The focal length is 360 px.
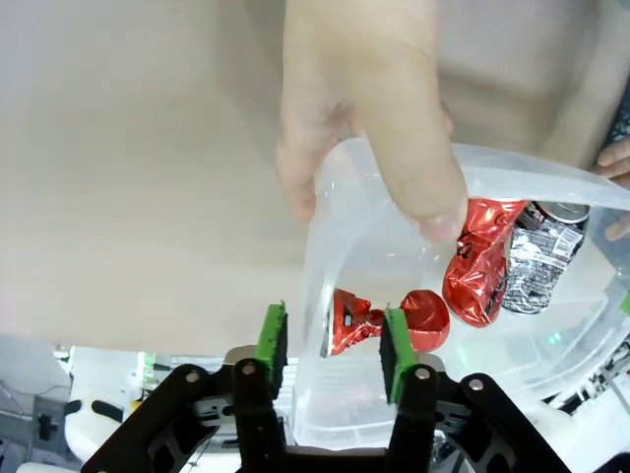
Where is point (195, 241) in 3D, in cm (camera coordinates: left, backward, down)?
(10.9, -33.7, -0.2)

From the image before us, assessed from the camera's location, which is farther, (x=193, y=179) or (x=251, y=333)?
(x=251, y=333)

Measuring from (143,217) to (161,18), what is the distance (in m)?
0.175

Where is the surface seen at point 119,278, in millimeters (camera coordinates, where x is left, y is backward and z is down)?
(189, -326, 34)

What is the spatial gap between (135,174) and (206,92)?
3.68 inches

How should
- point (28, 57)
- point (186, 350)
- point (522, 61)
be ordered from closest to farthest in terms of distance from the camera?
point (28, 57)
point (522, 61)
point (186, 350)

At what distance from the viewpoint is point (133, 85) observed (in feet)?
0.793

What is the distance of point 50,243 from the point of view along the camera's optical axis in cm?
28.0

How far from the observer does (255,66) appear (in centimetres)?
26.8

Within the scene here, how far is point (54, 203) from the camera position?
0.264m

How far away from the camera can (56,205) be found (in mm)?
266

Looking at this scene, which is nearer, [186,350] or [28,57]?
[28,57]

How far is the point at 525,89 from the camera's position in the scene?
0.287 meters

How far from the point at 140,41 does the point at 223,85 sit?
7.9 cm

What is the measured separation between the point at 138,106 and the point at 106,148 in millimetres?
45

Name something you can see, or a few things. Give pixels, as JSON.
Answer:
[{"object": "cans", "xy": [482, 262]}]

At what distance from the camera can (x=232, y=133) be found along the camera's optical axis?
0.294 m

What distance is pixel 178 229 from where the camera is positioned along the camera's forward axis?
0.323 metres
